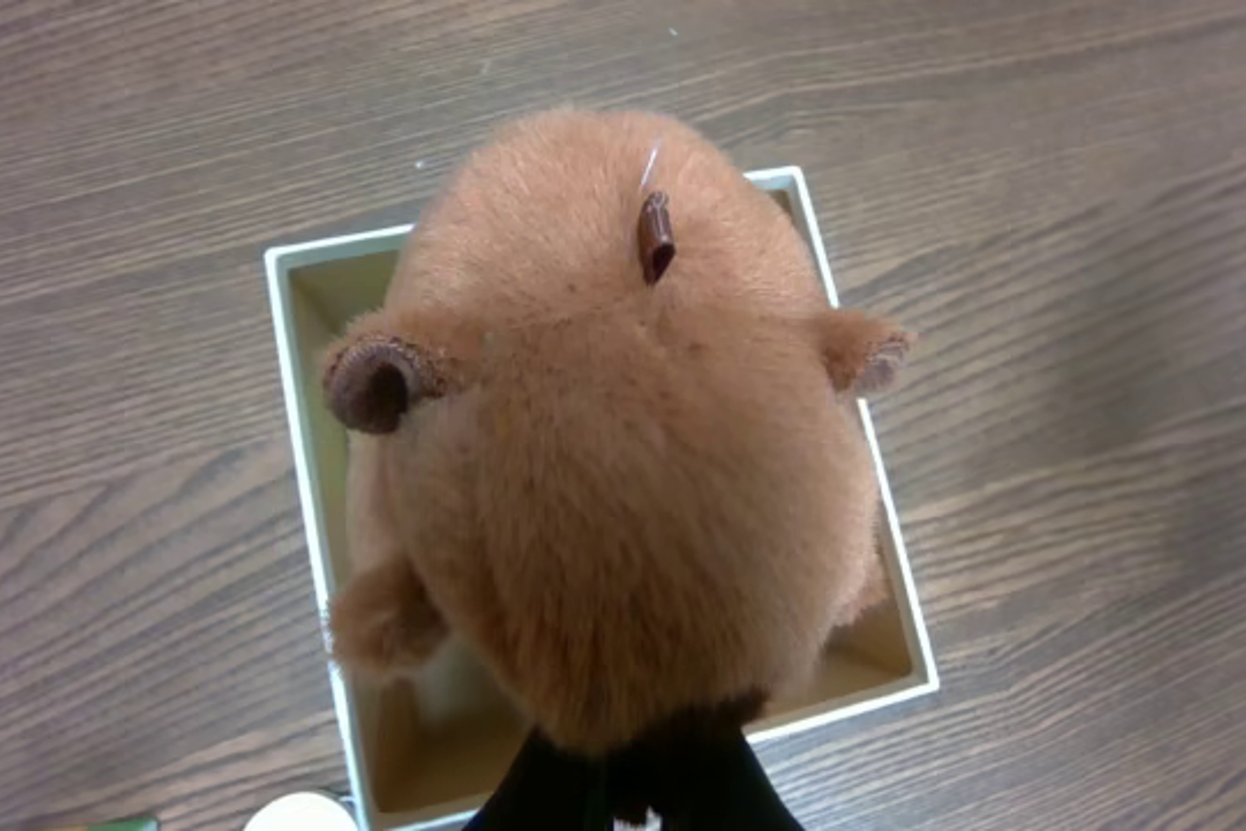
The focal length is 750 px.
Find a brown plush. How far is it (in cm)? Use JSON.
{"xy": [612, 485], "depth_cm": 7.3}
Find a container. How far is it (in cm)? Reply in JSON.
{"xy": [434, 728], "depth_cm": 30.9}
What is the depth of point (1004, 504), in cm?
36.5
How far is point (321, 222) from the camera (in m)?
0.350
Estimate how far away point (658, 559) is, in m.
0.073
